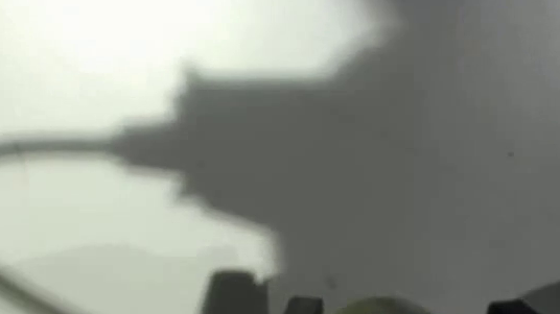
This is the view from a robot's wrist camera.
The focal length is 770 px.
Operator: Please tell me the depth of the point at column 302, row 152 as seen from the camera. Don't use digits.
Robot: Two hundred fifty-three millimetres
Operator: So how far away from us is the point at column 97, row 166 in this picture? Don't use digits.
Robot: Two hundred forty-nine millimetres
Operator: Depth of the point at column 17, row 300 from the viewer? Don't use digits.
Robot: Two hundred fifty-four millimetres
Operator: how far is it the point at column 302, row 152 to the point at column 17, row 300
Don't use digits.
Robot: One hundred eight millimetres
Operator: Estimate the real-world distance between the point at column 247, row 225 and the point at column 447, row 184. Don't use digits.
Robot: Sixty-nine millimetres
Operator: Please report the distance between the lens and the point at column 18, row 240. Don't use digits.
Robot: Two hundred fifty-one millimetres
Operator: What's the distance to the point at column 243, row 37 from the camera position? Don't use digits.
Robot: Two hundred forty-seven millimetres
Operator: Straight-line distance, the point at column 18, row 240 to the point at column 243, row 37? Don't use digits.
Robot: One hundred millimetres
